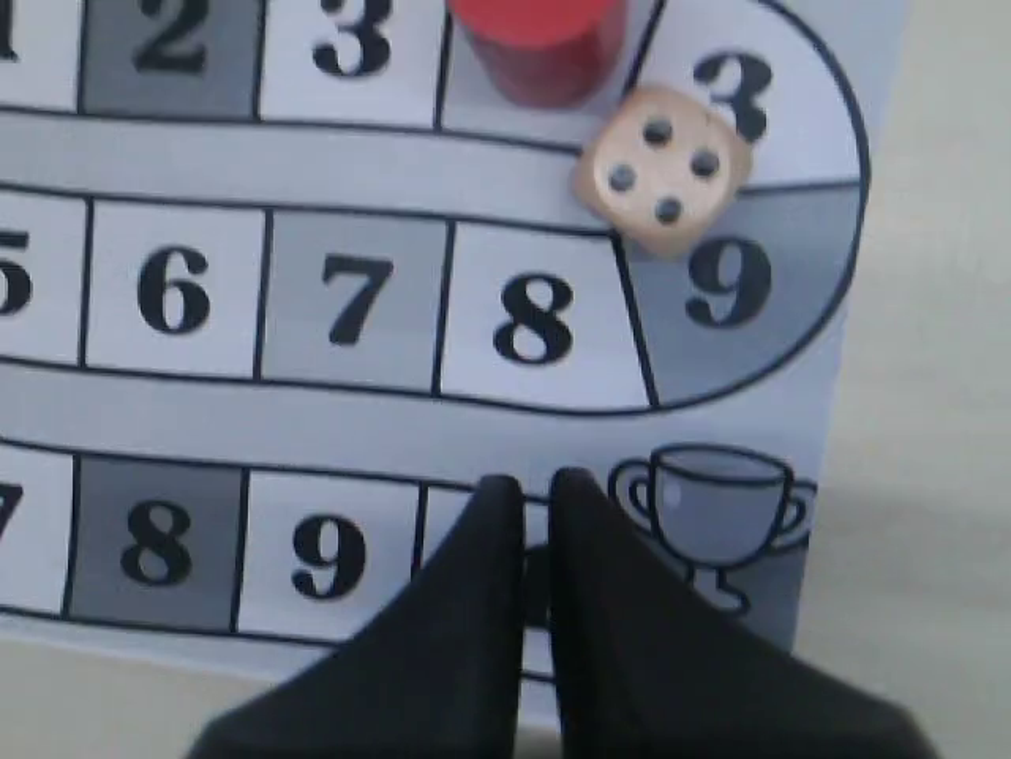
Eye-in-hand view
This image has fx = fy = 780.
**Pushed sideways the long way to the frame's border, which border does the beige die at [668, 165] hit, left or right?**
left

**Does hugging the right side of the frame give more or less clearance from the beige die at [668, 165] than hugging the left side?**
less

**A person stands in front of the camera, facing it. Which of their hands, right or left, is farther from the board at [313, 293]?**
left

